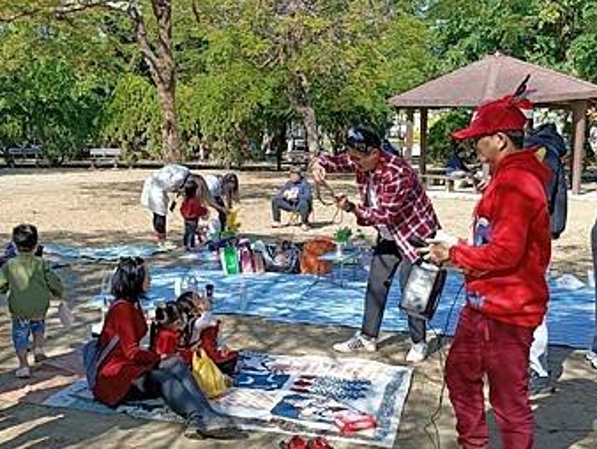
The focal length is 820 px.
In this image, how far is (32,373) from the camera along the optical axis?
205 inches

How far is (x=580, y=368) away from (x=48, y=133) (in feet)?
96.6

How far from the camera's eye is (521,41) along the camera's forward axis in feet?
76.9

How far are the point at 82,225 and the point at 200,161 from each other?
835 inches

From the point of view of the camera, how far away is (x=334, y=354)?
5.90m

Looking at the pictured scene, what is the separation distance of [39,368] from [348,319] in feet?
9.05

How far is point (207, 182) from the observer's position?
10957 mm

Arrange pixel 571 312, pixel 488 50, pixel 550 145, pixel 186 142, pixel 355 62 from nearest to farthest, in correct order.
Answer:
pixel 550 145, pixel 571 312, pixel 355 62, pixel 488 50, pixel 186 142

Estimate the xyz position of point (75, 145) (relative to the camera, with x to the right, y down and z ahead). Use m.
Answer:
(-9.14, -3.22, 32.75)

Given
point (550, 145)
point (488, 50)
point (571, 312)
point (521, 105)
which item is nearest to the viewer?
point (521, 105)

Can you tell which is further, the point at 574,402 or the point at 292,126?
the point at 292,126

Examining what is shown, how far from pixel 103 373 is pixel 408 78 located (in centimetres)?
2363

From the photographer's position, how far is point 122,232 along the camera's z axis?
40.7ft

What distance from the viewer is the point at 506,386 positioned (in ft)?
11.5

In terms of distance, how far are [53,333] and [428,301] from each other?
3030 mm

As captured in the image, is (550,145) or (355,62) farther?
(355,62)

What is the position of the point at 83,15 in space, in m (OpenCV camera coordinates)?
(-4.17, -4.07, 15.56)

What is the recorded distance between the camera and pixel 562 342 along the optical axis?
257 inches

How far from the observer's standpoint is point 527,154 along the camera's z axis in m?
3.53

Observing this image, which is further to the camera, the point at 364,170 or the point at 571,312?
the point at 571,312

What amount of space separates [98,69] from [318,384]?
14977 mm

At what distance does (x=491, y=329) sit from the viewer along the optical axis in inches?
139

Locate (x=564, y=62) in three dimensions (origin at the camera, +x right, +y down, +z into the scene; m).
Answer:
(7.21, -4.41, 23.10)
